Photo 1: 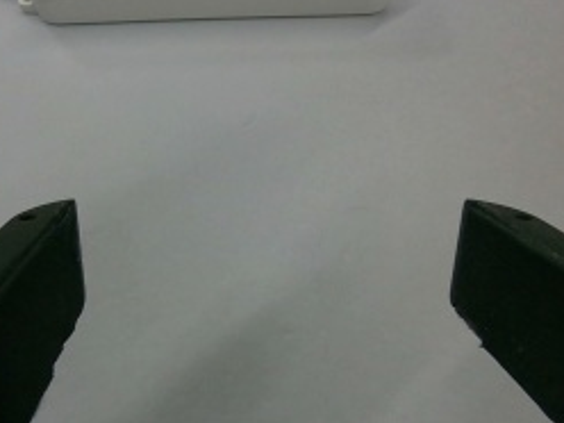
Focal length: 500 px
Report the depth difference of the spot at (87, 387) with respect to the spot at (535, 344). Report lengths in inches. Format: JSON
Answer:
{"value_in": 2.2}
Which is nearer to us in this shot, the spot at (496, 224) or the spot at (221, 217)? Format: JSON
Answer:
{"value": "spot at (496, 224)"}
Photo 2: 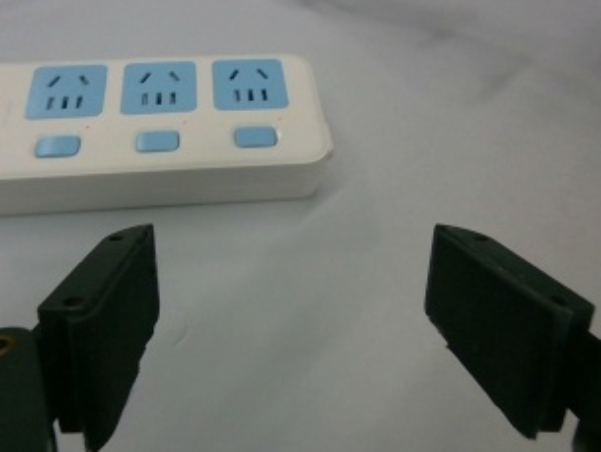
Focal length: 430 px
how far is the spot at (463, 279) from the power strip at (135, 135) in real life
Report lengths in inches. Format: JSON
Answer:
{"value_in": 5.8}
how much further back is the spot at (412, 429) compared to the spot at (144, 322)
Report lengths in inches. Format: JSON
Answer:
{"value_in": 3.0}
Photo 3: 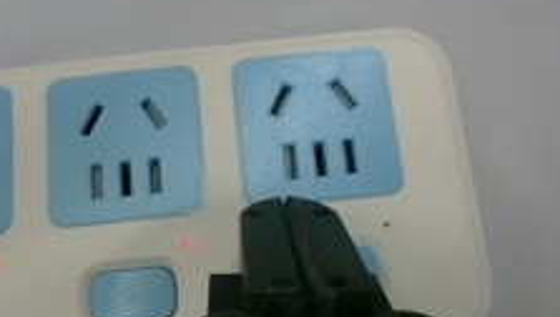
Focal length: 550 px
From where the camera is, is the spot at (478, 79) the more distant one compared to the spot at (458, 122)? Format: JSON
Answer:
{"value": true}
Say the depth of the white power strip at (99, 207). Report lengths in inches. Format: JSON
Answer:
{"value_in": 4.5}
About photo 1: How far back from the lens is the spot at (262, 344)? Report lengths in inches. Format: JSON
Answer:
{"value_in": 5.9}
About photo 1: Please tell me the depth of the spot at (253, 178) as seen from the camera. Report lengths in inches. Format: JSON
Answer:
{"value_in": 7.2}
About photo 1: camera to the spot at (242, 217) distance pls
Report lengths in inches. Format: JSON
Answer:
{"value_in": 6.8}
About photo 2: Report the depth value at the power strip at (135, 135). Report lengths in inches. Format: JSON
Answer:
{"value_in": 7.1}
